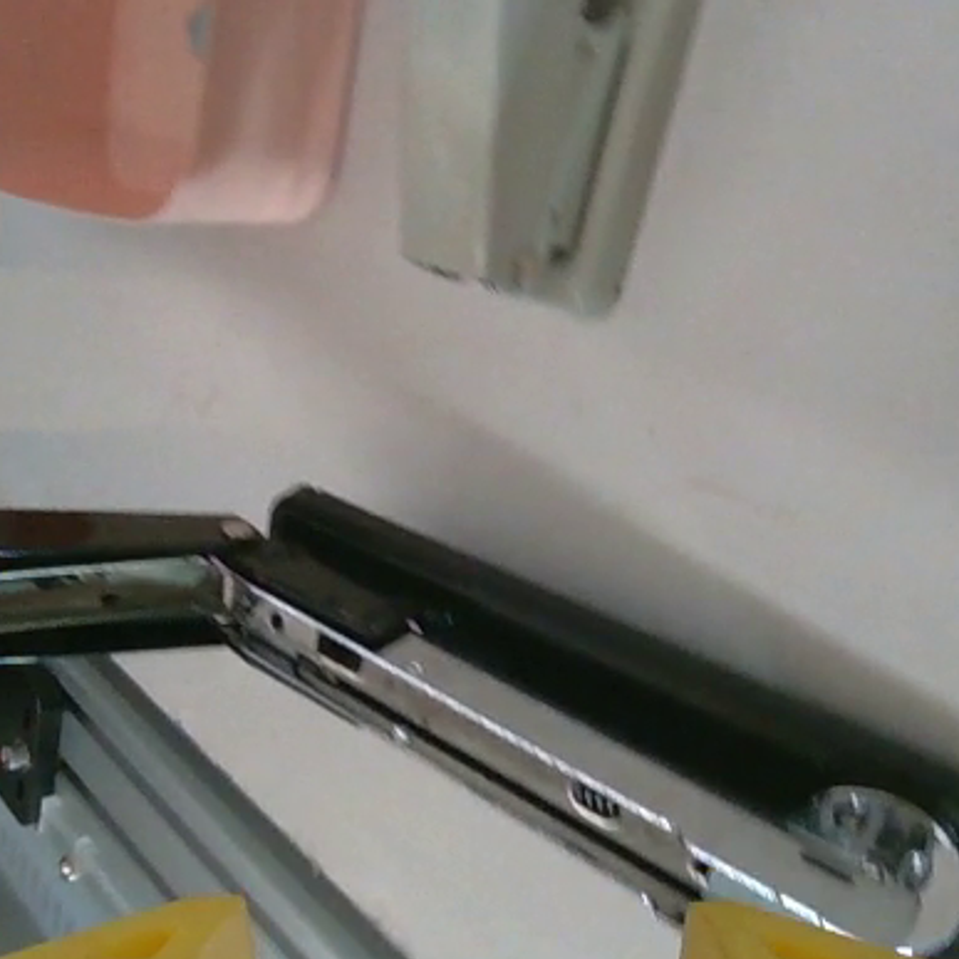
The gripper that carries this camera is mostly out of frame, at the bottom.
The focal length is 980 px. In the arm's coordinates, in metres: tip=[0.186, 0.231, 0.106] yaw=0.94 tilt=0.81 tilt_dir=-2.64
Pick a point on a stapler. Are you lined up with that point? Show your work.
Stapler: pixel (697, 781)
Where the gripper would land if lowered straight down: (806, 763)
Error right in the picture ~ -0.014 m
Error up in the picture ~ -0.005 m
Picture right, in the arm's axes = (cos(yaw), sin(yaw)) = (cos(0.94), sin(0.94)) = (0.590, 0.808)
Picture up, in the arm's axes = (-sin(yaw), cos(yaw)) = (-0.808, 0.590)
Move = error right * picture right + error up * picture up = -0.014 * (0.590, 0.808) + (-0.005) * (-0.808, 0.590) = (-0.004, -0.014) m
Goal = tip + move = (0.186, 0.231) + (-0.004, -0.014) = (0.182, 0.217) m
Distance to move = sqrt((-0.004)**2 + (-0.014)**2) = 0.015 m
Lined up (within 0.02 m)? 0.015 < 0.02, so yes
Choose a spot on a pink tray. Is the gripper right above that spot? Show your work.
Pink tray: pixel (120, 110)
Where the gripper would land if lowered straight down: (806, 763)
Error right in the picture ~ -0.233 m
Error up in the picture ~ 0.148 m
Picture right, in the arm's axes = (cos(yaw), sin(yaw)) = (cos(0.94), sin(0.94)) = (0.590, 0.808)
Picture up, in the arm's axes = (-sin(yaw), cos(yaw)) = (-0.808, 0.590)
Move = error right * picture right + error up * picture up = -0.233 * (0.590, 0.808) + 0.148 * (-0.808, 0.590) = (-0.257, -0.101) m
Goal = tip + move = (0.186, 0.231) + (-0.257, -0.101) = (-0.071, 0.130) m
Distance to move = sqrt((-0.257)**2 + (-0.101)**2) = 0.276 m
Lined up (within 0.02 m)? 0.276 >= 0.02, so no
